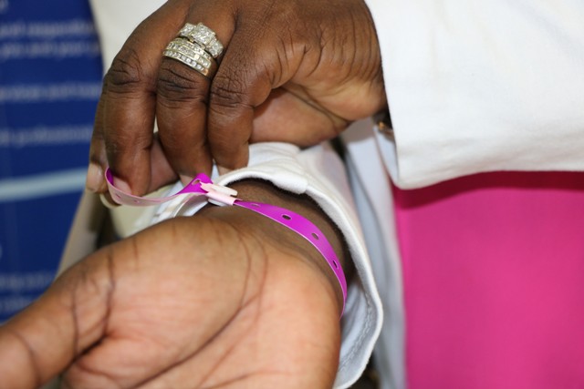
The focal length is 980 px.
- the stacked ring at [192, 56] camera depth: 0.384 meters
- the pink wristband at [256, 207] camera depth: 0.365 meters
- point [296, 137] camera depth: 0.442 meters
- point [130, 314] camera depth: 0.310 meters
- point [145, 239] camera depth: 0.315 meters
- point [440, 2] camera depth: 0.412 meters
